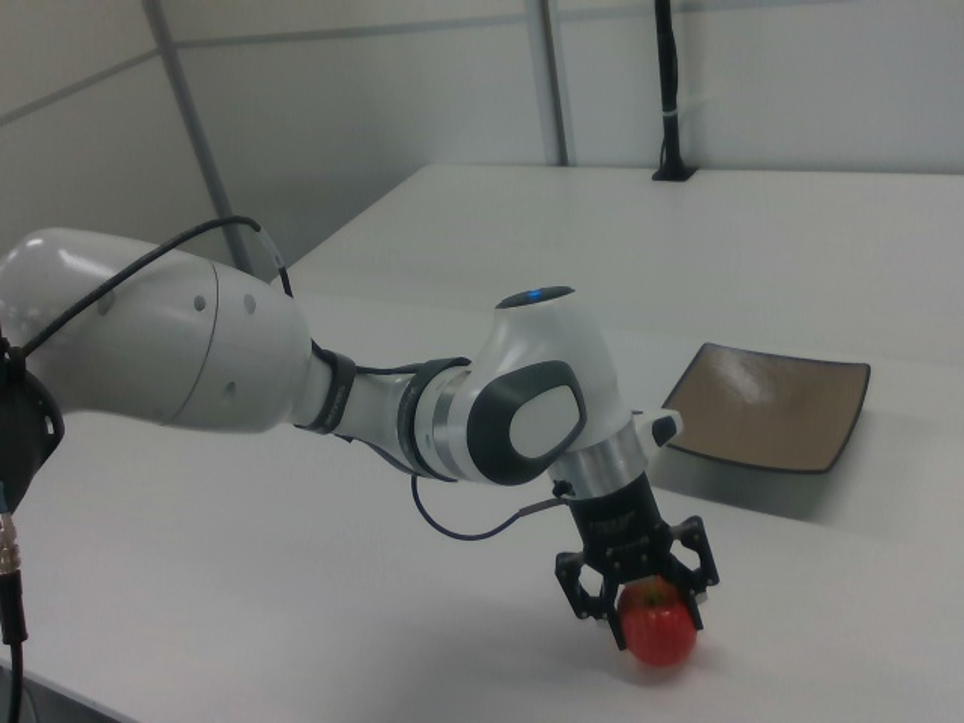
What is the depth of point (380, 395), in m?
0.76
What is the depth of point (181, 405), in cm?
54.9
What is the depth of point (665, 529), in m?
0.81
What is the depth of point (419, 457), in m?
0.74
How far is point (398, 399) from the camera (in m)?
0.76
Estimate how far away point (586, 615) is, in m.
0.84
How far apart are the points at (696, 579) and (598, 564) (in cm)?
9.0
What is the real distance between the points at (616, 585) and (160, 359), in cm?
47.6
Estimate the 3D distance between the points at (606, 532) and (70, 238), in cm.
48.6
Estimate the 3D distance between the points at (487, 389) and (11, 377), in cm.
32.7
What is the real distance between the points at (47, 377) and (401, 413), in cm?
30.5
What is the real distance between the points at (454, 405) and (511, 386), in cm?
4.7
